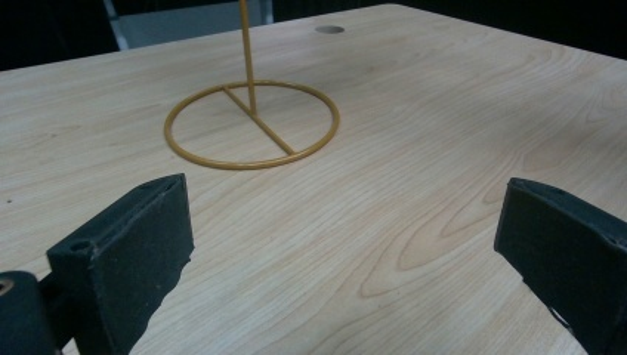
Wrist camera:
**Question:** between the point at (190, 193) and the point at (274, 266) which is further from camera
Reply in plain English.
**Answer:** In terms of distance to the camera, between the point at (190, 193) and the point at (274, 266) the larger belongs to the point at (190, 193).

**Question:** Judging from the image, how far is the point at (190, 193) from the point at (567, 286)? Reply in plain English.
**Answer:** A straight line from the point at (190, 193) to the point at (567, 286) would be 21.1 cm long.

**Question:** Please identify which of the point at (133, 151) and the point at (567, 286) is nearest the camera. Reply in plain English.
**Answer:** Of the two, the point at (133, 151) and the point at (567, 286), the one nearest the camera is the point at (567, 286).

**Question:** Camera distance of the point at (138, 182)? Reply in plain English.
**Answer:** Along the camera's viewing axis, the point at (138, 182) is 23.3 cm out.

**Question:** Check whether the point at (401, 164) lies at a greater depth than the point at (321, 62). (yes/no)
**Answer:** No.

